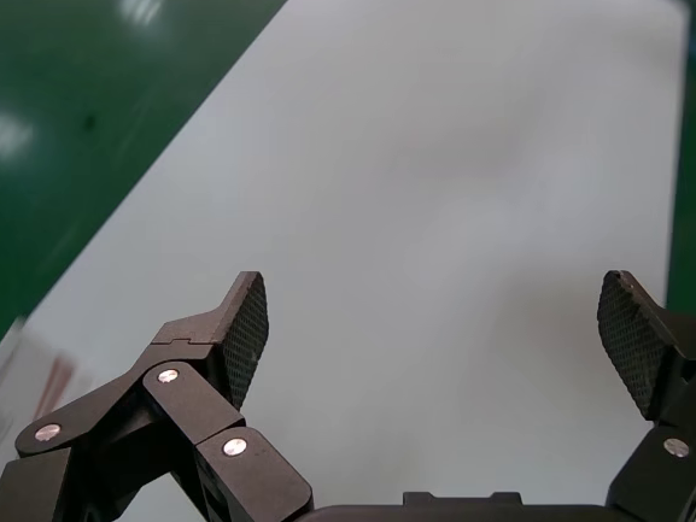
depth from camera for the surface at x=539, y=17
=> ~68.6 cm
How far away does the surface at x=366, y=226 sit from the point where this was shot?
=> ~50.9 cm
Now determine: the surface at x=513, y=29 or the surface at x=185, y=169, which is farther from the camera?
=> the surface at x=513, y=29
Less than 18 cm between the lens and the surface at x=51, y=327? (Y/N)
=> N
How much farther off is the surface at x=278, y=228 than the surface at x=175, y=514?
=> ~10.5 cm
